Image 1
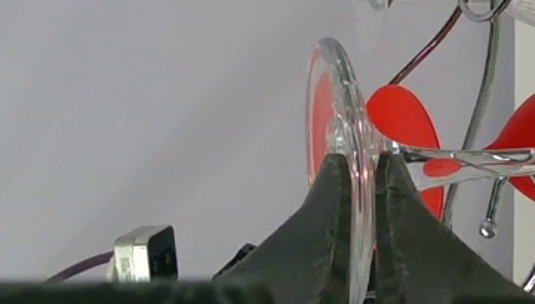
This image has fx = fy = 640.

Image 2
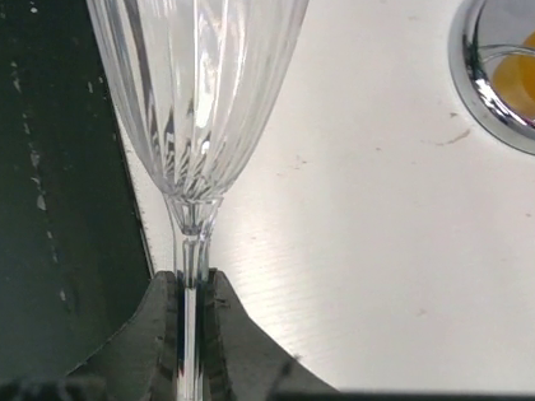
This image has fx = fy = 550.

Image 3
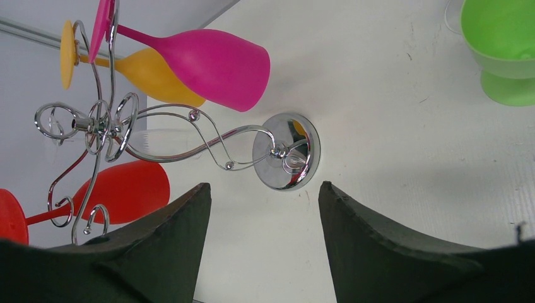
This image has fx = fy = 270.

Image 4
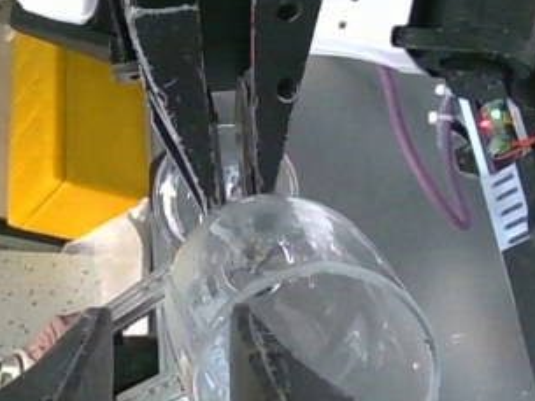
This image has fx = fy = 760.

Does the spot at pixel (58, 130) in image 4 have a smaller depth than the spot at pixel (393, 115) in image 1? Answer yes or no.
No.
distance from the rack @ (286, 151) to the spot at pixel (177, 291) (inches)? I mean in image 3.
16.2
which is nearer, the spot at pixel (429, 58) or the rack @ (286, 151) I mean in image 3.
spot at pixel (429, 58)
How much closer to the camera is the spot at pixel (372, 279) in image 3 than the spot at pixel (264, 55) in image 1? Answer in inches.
29.8
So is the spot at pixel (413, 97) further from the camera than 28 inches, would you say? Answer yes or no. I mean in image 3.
No.
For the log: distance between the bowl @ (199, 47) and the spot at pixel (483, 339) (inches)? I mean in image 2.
13.8
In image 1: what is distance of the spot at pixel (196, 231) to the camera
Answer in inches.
32.3
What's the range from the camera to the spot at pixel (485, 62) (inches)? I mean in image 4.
18.1
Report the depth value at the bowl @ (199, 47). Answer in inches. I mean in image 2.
3.9
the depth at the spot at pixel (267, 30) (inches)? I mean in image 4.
9.4
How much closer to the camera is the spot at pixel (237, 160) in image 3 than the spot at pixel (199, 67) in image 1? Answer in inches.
8.7
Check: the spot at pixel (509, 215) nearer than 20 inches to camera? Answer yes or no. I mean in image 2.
Yes.
